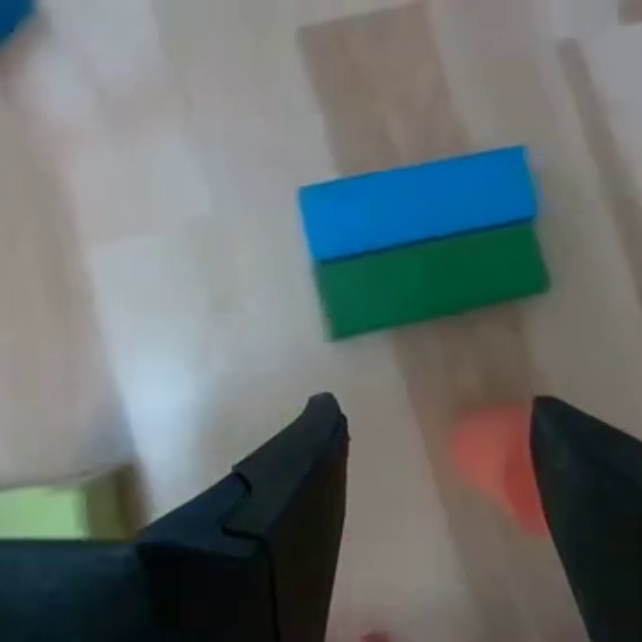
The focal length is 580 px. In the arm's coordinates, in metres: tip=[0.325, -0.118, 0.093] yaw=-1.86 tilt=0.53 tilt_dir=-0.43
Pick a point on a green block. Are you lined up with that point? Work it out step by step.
Green block: pixel (421, 282)
Going straight down, the gripper lands at: (397, 429)
Gap right in the image ~ 0.006 m
Gap up in the image ~ 0.046 m
Image right, in the arm's axes = (cos(yaw), sin(yaw)) = (cos(-1.86), sin(-1.86)) = (-0.285, -0.958)
Image up, in the arm's axes = (-sin(yaw), cos(yaw)) = (0.958, -0.285)
Move = gap right * image right + gap up * image up = 0.006 * (-0.285, -0.958) + 0.046 * (0.958, -0.285) = (0.042, -0.019) m
Goal = tip + move = (0.325, -0.118) + (0.042, -0.019) = (0.367, -0.137) m
Length of the move = sqrt(0.042**2 + (-0.019)**2) = 0.046 m
Lined up (within 0.02 m)? 0.046 >= 0.02, so no
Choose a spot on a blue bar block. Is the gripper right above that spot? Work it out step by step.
Blue bar block: pixel (377, 211)
Going straight down, the gripper lands at: (397, 429)
Gap right in the image ~ -0.009 m
Gap up in the image ~ 0.067 m
Image right, in the arm's axes = (cos(yaw), sin(yaw)) = (cos(-1.86), sin(-1.86)) = (-0.285, -0.958)
Image up, in the arm's axes = (-sin(yaw), cos(yaw)) = (0.958, -0.285)
Move = gap right * image right + gap up * image up = -0.009 * (-0.285, -0.958) + 0.067 * (0.958, -0.285) = (0.067, -0.010) m
Goal = tip + move = (0.325, -0.118) + (0.067, -0.010) = (0.392, -0.128) m
Length of the move = sqrt(0.067**2 + (-0.010)**2) = 0.068 m
Lined up (within 0.02 m)? 0.068 >= 0.02, so no
